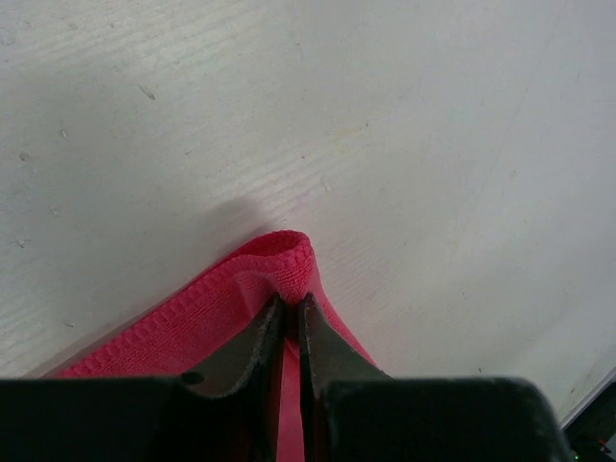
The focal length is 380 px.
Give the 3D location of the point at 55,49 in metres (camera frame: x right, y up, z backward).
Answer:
(-0.080, 0.057, -0.114)

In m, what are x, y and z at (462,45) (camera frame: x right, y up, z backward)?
(0.073, 0.093, -0.184)

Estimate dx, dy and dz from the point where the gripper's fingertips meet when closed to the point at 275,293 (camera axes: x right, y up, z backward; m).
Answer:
(-0.006, 0.003, 0.011)

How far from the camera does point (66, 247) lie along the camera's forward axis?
13.1 centimetres

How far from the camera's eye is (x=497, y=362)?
286 mm

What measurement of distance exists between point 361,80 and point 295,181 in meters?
0.05

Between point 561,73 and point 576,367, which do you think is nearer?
point 561,73

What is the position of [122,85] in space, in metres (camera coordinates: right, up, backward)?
(-0.064, 0.050, -0.125)

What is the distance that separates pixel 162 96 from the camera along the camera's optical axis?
13.1cm

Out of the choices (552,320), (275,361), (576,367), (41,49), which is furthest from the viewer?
(576,367)

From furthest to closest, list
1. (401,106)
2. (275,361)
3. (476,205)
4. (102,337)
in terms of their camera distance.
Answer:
(476,205) > (401,106) > (102,337) > (275,361)

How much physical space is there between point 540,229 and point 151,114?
0.26 meters

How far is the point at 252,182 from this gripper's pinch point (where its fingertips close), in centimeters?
4.9

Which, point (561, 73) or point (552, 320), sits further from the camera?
point (552, 320)

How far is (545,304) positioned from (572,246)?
49mm

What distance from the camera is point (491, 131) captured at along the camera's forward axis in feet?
0.69

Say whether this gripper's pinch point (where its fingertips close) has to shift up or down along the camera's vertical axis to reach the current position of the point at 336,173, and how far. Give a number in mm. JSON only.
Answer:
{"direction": "up", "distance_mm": 52}

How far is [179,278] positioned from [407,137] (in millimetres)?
125

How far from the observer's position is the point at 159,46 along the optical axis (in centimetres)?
12.6

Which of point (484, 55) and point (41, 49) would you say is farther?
point (484, 55)

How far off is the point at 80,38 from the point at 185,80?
0.107ft

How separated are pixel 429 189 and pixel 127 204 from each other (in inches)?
5.76

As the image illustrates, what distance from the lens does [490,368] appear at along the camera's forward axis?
284mm

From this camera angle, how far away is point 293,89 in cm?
15.2

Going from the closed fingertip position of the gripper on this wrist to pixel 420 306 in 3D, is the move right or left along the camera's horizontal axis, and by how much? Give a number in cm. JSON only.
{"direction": "right", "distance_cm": 7.2}

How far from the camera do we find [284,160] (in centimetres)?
15.9

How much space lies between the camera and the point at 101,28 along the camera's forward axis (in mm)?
118
